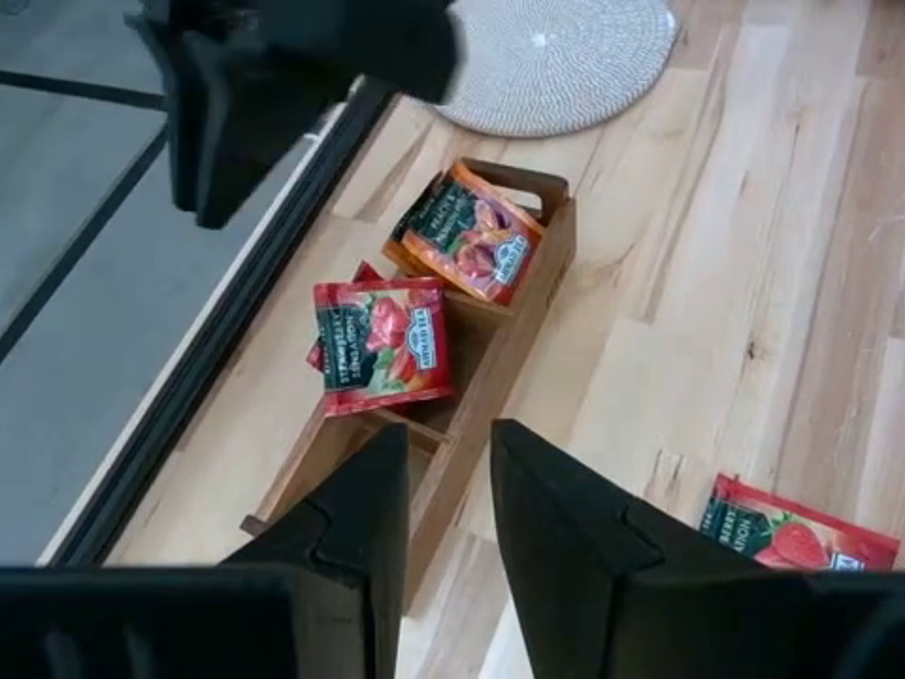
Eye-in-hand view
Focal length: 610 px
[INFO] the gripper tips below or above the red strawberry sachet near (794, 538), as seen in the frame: above
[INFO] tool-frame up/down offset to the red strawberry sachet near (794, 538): 12 centimeters down
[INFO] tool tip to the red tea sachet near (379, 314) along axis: 21 centimeters
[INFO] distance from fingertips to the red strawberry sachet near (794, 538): 25 centimeters
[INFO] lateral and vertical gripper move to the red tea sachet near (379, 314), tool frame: 2 centimeters left, 4 centimeters down
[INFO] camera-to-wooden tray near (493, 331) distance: 34 centimeters
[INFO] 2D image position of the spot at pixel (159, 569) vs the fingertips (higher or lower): lower
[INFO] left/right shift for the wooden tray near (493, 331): 4 centimeters right
